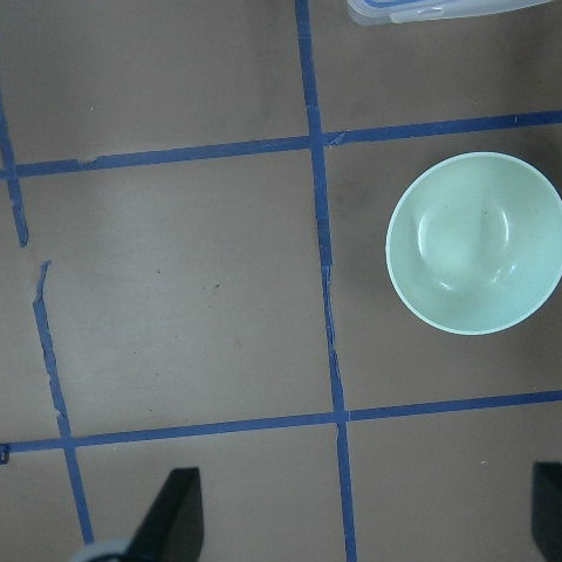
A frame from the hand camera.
- In the camera on the hand, the green bowl at x=478, y=239 is how much up or down from the gripper center line (inches)?
= 2.3 up
- Do we move right or left to line up with the green bowl at x=478, y=239?
= right
- How far must you still advance to be level with the green bowl at x=478, y=239 (inches)? Digits only.
= 11.8
